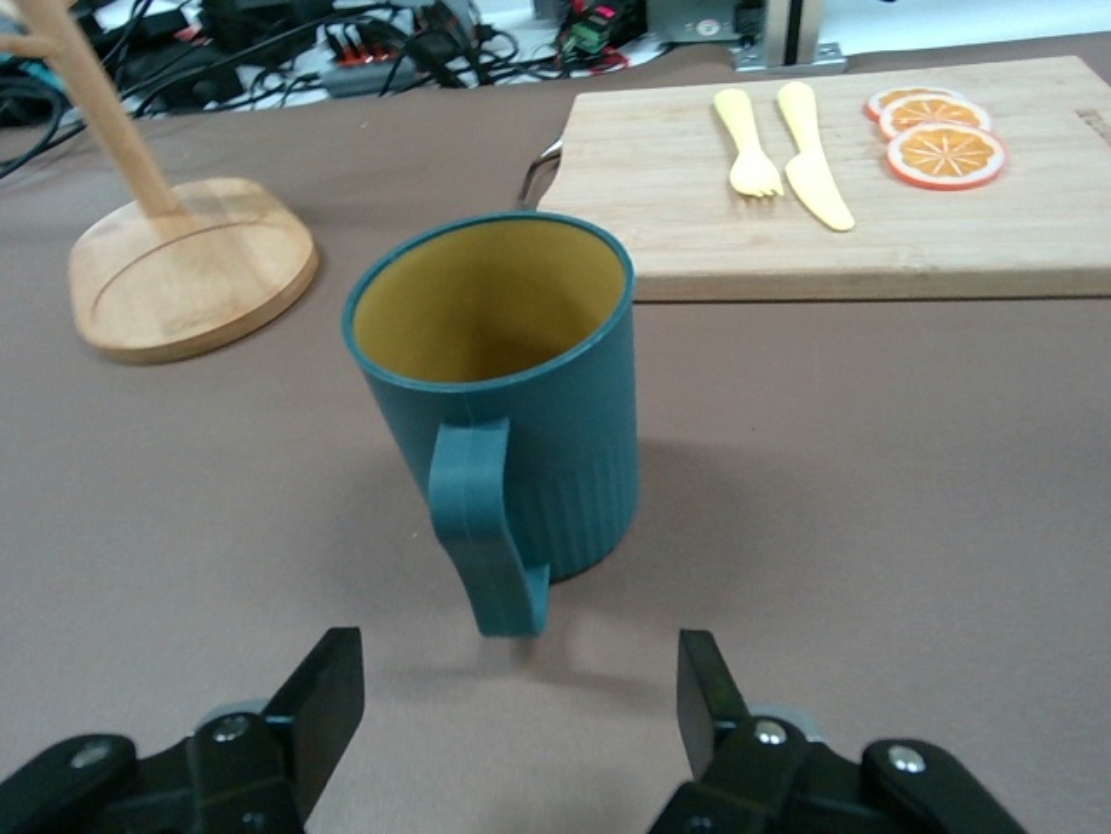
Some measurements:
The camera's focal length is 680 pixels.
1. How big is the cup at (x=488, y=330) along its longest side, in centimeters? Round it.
12cm.
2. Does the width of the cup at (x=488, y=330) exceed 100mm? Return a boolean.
False
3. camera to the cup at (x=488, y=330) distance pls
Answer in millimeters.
250mm.
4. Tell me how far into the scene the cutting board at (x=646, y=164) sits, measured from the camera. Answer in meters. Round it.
0.40m.
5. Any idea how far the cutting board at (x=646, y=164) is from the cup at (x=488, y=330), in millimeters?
212mm.
